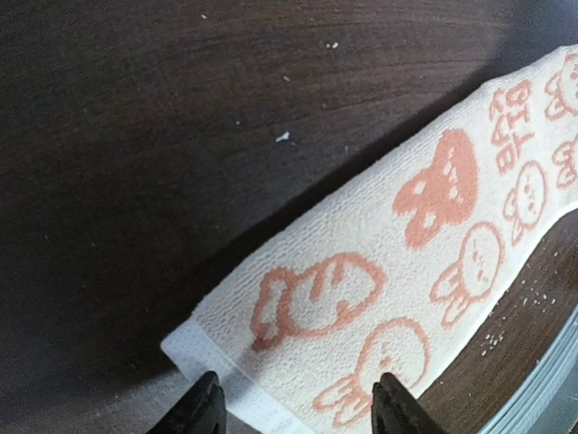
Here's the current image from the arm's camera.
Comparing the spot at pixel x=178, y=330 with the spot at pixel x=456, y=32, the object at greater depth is the spot at pixel x=456, y=32.
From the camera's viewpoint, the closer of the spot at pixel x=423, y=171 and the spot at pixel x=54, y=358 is the spot at pixel x=54, y=358.
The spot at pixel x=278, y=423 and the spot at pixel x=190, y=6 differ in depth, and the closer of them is the spot at pixel x=190, y=6.
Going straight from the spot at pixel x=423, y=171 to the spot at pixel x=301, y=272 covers 2.9 inches.
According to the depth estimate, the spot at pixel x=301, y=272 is 4.5 inches from the camera.
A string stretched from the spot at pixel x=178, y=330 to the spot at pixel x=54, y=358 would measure 2.1 inches.
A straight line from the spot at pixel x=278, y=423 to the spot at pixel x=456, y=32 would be 8.9 inches long.
